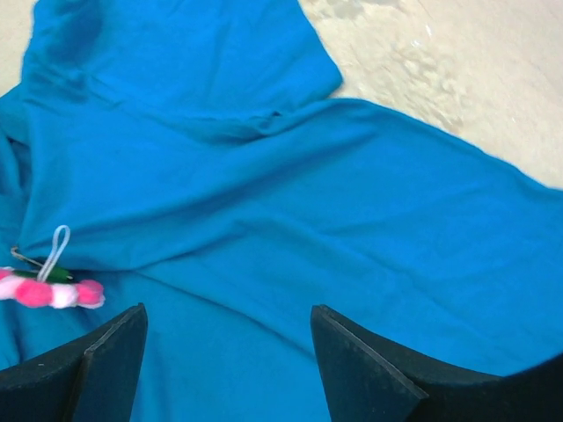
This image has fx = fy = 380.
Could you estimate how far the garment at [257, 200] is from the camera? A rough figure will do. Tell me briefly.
Depth: 26 centimeters.
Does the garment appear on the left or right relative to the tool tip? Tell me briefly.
Should be right.
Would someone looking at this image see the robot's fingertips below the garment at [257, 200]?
Yes.
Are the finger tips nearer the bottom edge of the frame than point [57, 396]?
No.
